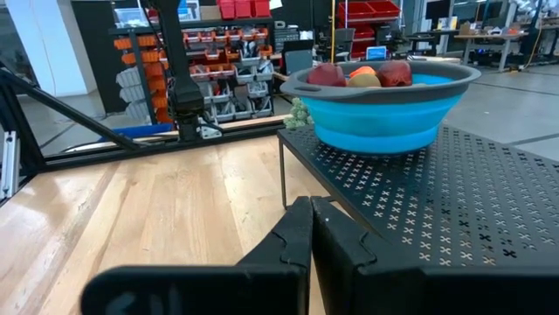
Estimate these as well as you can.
From where the picture was taken, the spot at (110, 59) is about 135.6 inches away.
The image puts the spot at (263, 79) at a depth of 91.4 inches.
Of the spot at (195, 242) and the spot at (164, 31), the one in front from the camera's view is the spot at (195, 242).
A string stretched from the spot at (110, 59) to the spot at (489, 146) would measure 160.6 inches.
The distance of the spot at (164, 31) from the spot at (195, 242) is about 19.3 inches.
The vector from the spot at (260, 225) to the spot at (263, 79) has a length of 80.1 inches.
The spot at (260, 225) sits 17.2 inches from the camera.
